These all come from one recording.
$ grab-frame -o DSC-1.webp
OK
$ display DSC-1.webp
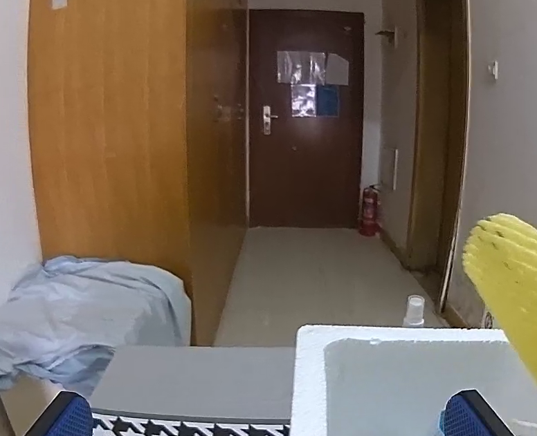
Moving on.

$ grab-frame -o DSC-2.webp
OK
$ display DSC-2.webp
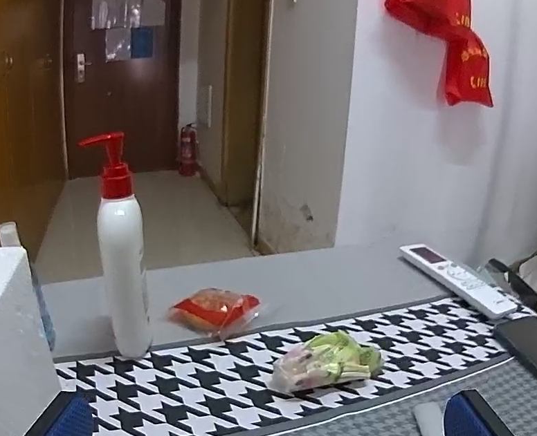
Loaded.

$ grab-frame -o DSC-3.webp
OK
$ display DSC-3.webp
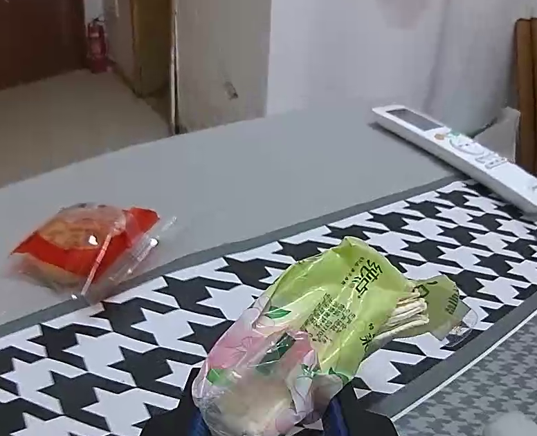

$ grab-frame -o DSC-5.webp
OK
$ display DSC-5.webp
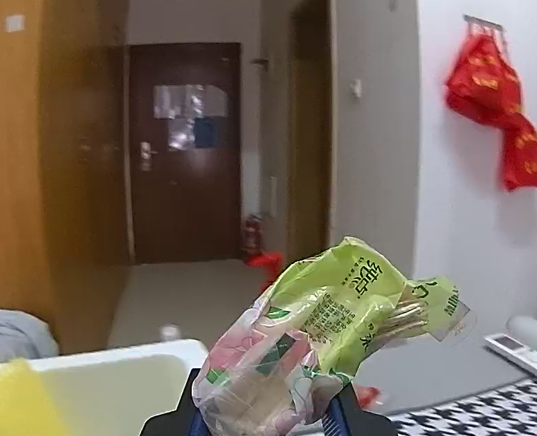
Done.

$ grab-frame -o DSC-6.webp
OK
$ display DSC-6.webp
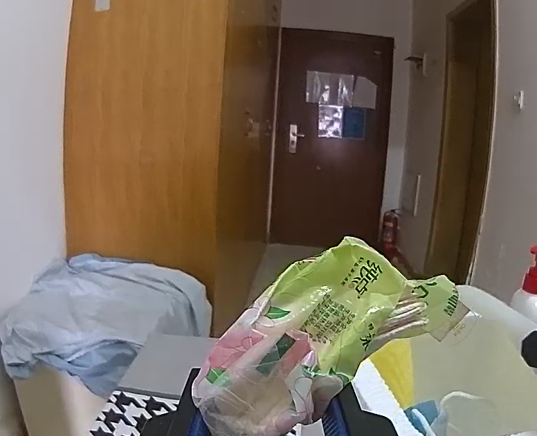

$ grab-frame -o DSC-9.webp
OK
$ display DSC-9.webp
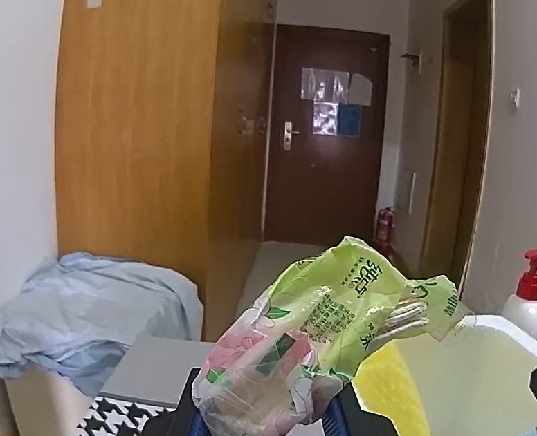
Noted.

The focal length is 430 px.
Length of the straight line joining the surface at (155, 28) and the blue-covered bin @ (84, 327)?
0.99 meters.
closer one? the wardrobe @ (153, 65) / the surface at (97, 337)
The surface at (97, 337).
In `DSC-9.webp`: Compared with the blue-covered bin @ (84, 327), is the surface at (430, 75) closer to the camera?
No.
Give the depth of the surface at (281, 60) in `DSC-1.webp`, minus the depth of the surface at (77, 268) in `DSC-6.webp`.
2.27 meters.
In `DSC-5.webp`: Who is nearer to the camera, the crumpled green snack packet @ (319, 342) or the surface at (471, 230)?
The crumpled green snack packet @ (319, 342).
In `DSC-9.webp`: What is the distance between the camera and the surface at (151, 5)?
1.30 meters.
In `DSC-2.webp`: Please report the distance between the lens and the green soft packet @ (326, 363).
0.34 meters.
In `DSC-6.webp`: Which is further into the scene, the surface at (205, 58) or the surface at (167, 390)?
The surface at (205, 58).
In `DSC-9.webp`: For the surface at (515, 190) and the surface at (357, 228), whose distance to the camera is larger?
The surface at (357, 228).
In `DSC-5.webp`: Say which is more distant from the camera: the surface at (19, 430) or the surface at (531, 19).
The surface at (531, 19).
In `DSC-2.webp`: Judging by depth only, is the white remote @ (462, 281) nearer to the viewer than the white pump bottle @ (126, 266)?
No.
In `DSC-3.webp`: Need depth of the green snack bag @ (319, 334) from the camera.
0.11 meters.
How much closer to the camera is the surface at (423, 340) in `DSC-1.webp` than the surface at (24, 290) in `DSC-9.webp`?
0.96 meters.
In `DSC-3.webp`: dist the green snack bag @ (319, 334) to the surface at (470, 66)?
1.94 meters.
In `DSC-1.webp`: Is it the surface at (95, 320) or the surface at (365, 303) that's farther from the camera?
The surface at (365, 303).
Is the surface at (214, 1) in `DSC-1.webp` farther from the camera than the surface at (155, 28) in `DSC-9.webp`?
Yes.
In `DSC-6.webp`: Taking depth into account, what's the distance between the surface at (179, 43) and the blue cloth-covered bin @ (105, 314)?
0.91 meters.
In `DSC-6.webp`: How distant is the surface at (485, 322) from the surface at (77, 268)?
1.43 meters.
